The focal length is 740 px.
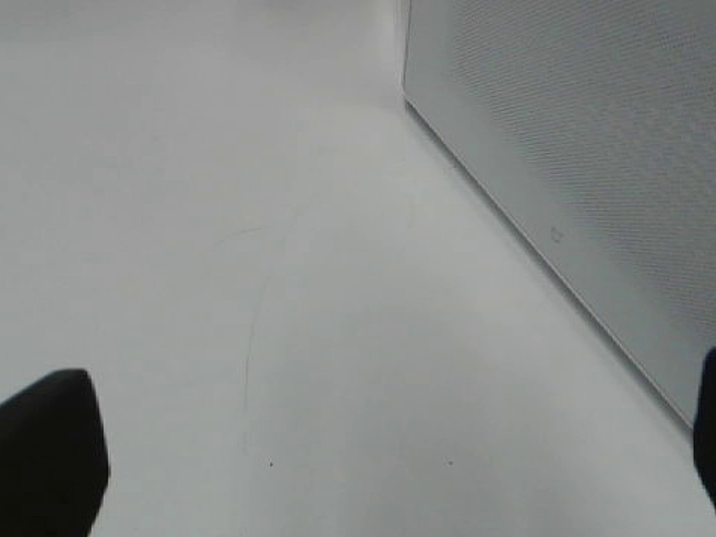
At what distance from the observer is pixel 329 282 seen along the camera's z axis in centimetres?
44.7

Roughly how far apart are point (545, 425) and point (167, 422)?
197mm

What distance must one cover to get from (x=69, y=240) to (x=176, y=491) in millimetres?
177

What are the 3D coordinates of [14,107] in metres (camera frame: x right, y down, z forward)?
(-0.239, -0.113, 0.534)

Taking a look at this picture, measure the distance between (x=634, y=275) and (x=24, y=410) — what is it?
1.099ft

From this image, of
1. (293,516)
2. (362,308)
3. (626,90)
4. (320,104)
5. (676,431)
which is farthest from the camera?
(320,104)

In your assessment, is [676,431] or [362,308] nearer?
[676,431]

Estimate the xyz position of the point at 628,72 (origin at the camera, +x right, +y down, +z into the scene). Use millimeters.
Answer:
(123, -89, 330)

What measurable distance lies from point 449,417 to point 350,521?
74mm

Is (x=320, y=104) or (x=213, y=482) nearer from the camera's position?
(x=213, y=482)

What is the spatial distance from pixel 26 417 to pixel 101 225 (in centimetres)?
38.7

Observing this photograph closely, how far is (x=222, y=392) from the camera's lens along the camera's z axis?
0.402 meters

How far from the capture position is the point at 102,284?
0.444 meters

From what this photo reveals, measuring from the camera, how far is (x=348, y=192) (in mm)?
491

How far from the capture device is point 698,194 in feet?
1.047

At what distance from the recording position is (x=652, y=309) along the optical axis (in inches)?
14.98

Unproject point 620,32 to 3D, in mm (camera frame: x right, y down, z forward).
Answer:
(118, -106, 324)

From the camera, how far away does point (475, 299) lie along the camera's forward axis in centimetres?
44.2

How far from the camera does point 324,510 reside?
1.198 ft

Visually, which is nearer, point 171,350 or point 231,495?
point 231,495

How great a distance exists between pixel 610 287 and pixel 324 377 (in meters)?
0.166

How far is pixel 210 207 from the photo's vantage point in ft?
1.576

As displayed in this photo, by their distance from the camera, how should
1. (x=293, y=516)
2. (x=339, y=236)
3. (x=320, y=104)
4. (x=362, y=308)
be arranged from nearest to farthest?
(x=293, y=516) → (x=362, y=308) → (x=339, y=236) → (x=320, y=104)
